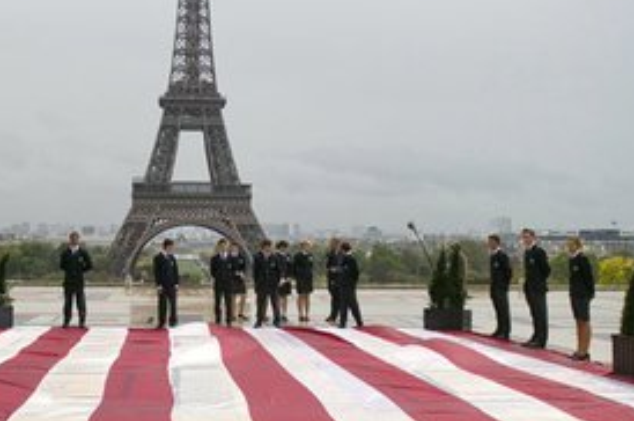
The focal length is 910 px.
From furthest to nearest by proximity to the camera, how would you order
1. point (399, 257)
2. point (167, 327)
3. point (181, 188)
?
1. point (399, 257)
2. point (181, 188)
3. point (167, 327)

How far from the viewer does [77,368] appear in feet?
35.1

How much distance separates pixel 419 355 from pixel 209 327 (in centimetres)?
441

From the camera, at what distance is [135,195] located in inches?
2117

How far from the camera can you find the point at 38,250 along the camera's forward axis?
77977 mm

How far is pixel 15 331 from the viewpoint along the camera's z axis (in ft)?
47.1

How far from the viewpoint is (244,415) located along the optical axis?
26.9 feet

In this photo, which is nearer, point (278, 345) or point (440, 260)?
point (278, 345)

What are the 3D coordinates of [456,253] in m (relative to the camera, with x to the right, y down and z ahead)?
(2.34, 0.72, 15.71)

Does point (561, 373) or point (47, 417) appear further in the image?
point (561, 373)

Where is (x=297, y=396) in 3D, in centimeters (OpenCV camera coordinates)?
(-21, 183, 908)

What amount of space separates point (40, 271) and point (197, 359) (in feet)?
215

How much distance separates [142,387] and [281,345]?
12.2 feet

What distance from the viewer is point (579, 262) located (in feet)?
42.0

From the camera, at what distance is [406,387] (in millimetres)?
9759

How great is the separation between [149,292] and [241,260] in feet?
35.2

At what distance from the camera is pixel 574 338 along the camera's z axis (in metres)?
16.2

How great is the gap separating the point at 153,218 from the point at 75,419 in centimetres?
4609

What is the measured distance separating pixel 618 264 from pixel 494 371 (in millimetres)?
42384

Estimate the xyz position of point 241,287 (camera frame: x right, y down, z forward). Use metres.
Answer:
(-1.36, 1.38, 16.27)

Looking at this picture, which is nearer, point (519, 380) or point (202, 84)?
point (519, 380)

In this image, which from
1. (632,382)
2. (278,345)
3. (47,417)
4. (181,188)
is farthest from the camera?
(181,188)

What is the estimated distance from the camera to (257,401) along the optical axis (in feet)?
28.9
